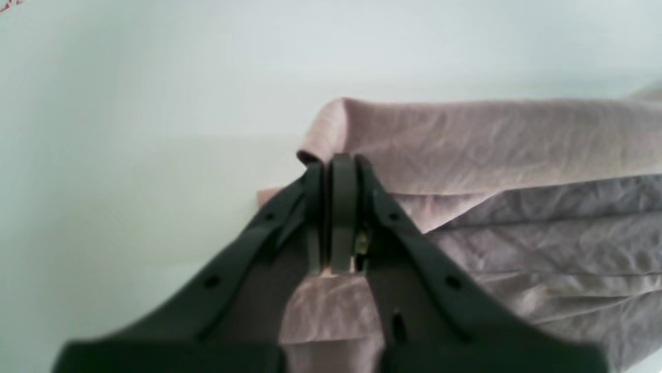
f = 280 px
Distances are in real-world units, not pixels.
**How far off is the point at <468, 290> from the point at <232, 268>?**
About 53 mm

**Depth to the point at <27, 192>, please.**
About 186 mm

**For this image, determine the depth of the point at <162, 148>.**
About 183 mm

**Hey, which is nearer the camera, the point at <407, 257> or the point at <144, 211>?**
The point at <407, 257>

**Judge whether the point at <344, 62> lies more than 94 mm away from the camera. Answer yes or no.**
Yes

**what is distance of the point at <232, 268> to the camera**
About 65 mm

